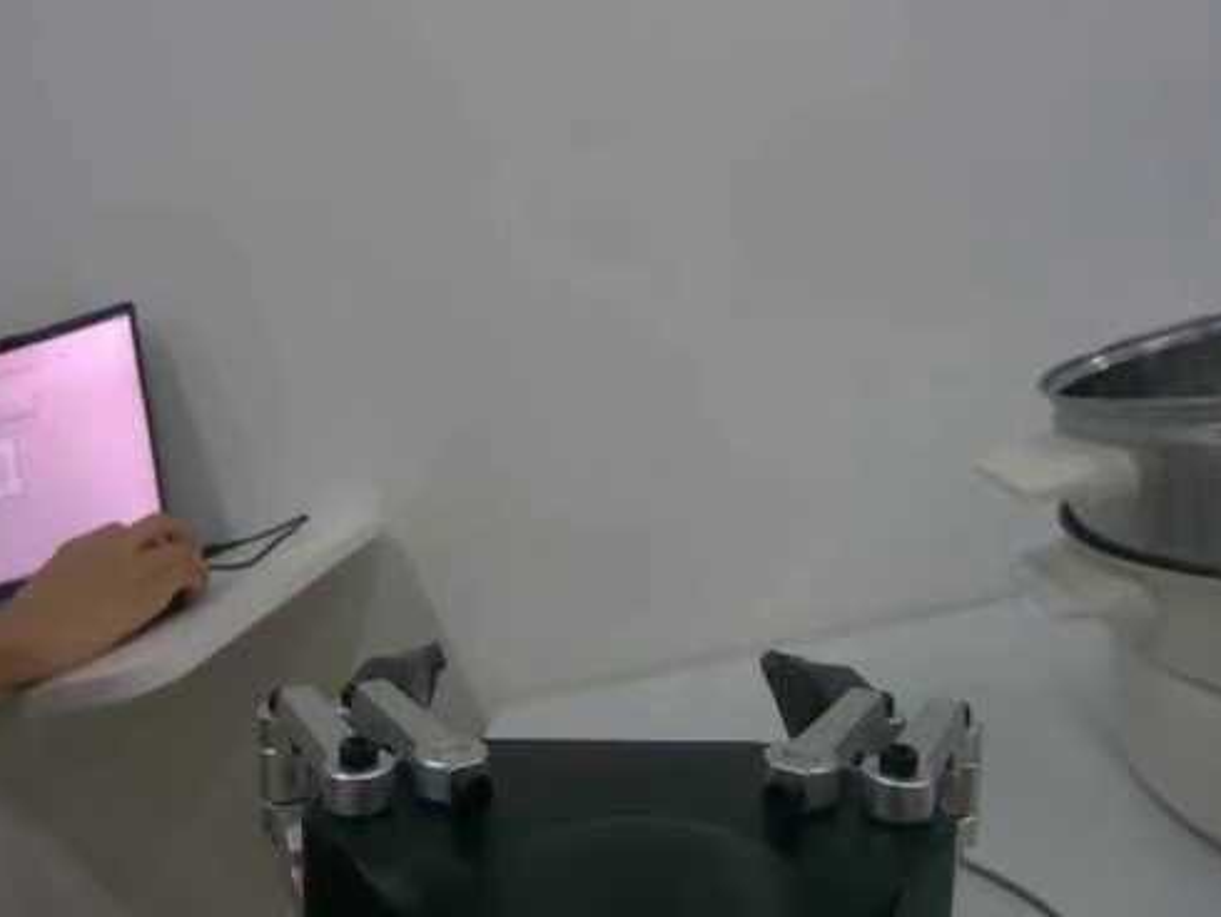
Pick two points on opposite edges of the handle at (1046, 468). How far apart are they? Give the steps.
Real span ≈ 6.9 cm
Opposite edges: (978, 468), (1135, 468)
Span in pixels = 1135 − 978 = 157 px
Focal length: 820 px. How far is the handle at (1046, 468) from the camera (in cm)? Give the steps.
Distance = focal length × real span / span in pixels = 820 × 6.9 / 157 = 36.0 cm
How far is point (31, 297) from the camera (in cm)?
79.1
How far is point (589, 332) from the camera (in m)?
0.711
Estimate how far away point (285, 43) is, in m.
0.707
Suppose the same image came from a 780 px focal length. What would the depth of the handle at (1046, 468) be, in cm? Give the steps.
Distance = focal length × real span / span in pixels = 780 × 6.9 / 157 = 34.3 cm
